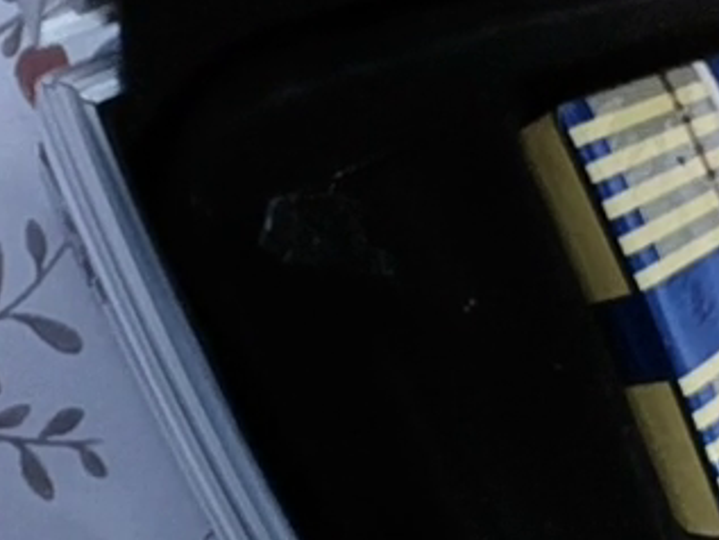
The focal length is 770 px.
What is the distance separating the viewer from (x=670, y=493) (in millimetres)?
97

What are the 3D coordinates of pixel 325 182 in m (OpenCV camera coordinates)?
(-0.004, -0.010, 0.092)

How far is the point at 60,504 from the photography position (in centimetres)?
9.1

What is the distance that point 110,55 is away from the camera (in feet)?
0.269

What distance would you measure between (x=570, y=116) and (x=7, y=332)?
0.257 ft

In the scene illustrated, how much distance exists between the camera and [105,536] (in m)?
0.092

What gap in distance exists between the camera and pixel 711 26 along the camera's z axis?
11.0cm

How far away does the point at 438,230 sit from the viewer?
3.65 inches

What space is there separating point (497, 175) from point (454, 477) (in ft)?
0.122

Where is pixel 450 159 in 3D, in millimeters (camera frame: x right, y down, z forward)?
(11, -14, 94)

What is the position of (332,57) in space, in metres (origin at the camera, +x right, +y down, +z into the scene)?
(-0.003, -0.023, 0.082)

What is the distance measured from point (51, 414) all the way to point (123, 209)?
31 mm

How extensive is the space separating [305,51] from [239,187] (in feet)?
0.054

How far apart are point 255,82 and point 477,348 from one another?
0.040 m

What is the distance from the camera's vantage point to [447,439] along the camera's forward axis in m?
0.089

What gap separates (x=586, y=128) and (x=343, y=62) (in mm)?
35

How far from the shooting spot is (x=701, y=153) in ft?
0.341

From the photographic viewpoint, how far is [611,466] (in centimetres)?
9.0
